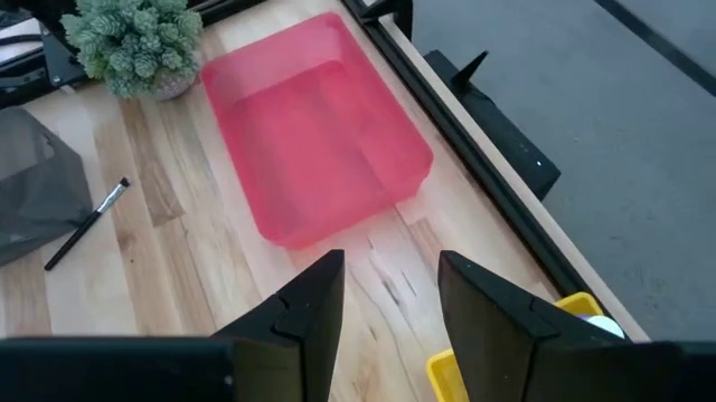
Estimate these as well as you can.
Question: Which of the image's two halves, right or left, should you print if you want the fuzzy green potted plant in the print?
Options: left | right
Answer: left

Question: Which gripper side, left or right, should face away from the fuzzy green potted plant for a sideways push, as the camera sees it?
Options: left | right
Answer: right

